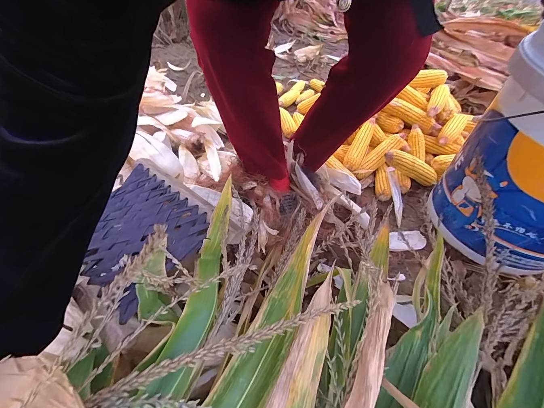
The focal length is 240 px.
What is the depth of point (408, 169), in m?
0.696
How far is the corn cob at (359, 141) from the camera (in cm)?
77.5
